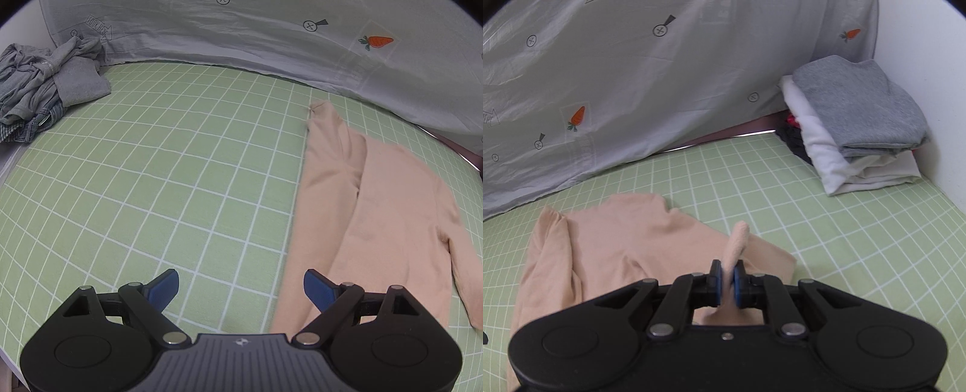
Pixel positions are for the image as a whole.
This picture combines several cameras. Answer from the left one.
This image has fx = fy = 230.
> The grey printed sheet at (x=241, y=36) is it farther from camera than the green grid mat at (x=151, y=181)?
yes
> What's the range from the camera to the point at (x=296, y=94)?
roughly 37.8 centimeters
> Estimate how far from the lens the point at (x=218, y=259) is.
roughly 22.2 centimeters
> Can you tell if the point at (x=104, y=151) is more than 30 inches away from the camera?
no
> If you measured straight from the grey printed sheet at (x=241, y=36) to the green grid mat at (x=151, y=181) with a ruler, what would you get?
roughly 38.8 centimeters
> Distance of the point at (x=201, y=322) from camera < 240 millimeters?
yes
